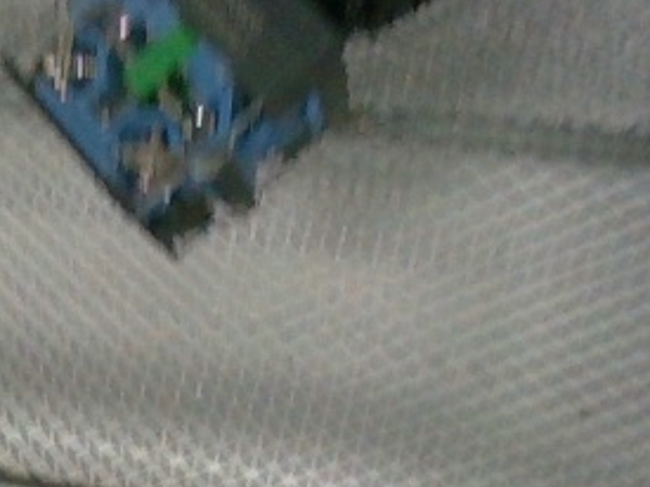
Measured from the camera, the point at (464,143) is 10.2 inches away.
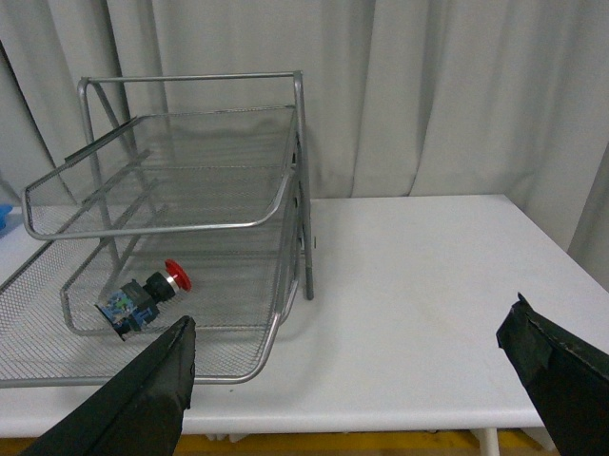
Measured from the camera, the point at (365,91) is 24.6 inches away.
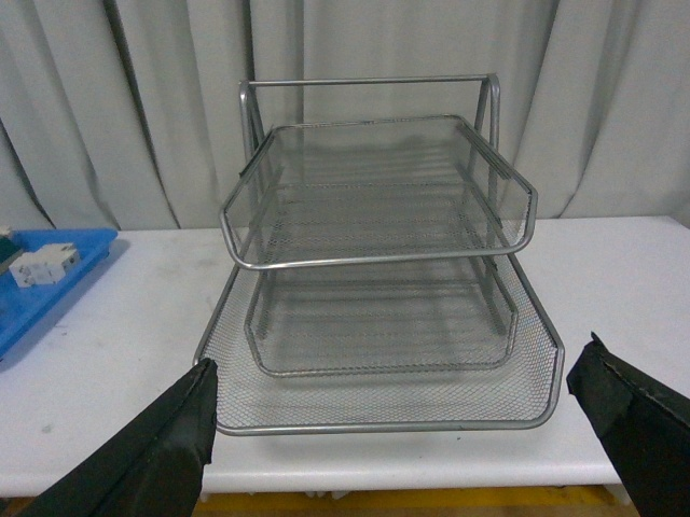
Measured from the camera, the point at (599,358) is 3.6 inches away.
